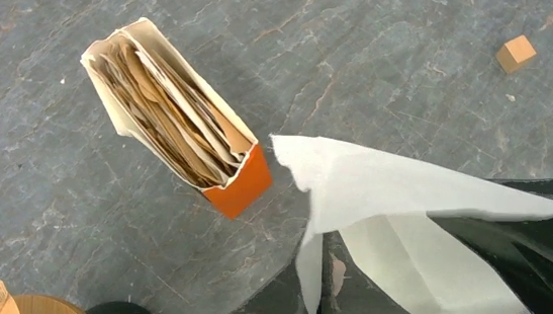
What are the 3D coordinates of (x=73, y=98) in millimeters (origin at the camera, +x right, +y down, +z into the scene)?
(-203, -58, 469)

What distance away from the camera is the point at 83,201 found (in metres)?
0.437

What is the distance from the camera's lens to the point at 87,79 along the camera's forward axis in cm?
47.5

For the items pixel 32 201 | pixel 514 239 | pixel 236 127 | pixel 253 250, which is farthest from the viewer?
pixel 32 201

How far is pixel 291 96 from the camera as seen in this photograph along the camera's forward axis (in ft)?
1.496

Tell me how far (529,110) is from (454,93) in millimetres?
81

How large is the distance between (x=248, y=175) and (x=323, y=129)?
131 millimetres

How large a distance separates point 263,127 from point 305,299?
0.367 metres

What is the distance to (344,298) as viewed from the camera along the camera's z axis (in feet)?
0.278

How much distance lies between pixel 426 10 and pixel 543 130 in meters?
0.180

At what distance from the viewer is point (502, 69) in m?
0.451

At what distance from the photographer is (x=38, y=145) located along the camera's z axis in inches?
17.98

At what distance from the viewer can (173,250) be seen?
0.418 metres

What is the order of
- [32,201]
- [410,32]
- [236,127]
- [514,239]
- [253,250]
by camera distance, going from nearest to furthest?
[514,239]
[236,127]
[253,250]
[32,201]
[410,32]

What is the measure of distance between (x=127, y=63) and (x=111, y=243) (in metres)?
0.181

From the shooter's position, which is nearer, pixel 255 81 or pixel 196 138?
pixel 196 138

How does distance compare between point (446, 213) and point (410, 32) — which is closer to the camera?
point (446, 213)

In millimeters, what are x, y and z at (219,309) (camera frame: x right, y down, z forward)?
(-51, 139, 399)

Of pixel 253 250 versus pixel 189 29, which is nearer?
pixel 253 250

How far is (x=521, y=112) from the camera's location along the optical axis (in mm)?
436

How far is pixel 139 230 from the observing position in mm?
426

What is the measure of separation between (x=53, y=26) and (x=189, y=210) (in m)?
0.248

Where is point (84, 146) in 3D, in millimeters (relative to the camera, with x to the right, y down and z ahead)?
(-187, -9, 453)
